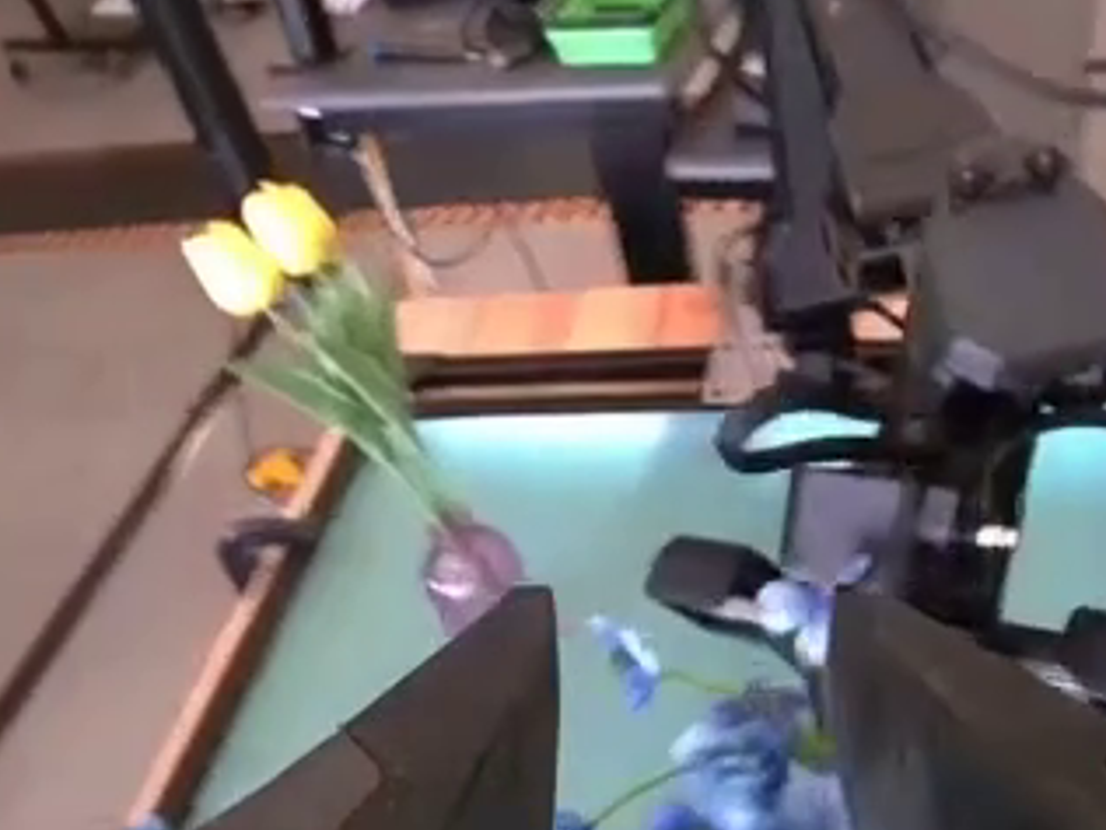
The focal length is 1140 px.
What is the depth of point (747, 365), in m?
0.879
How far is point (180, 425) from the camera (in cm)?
252.8
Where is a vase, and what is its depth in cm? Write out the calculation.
Pixel: (470, 569)
Edge pixels: (430, 597), (500, 534)
Size in pixels = √((500 - 430)² + (597 - 534)²) = 94 px
Real size ≈ 5.7 cm
Distance = focal length · real size / size in pixels = 1140 · 5.7 / 94 = 69.1 cm
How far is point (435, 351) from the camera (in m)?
0.998
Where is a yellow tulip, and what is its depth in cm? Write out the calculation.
Pixel: (292, 229)
Edge pixels: (260, 190), (325, 264)
Size in pixels = √((325 - 260)² + (264 - 190)²) = 98 px
Real size ≈ 4.9 cm
Distance = focal length · real size / size in pixels = 1140 · 4.9 / 98 = 57.0 cm
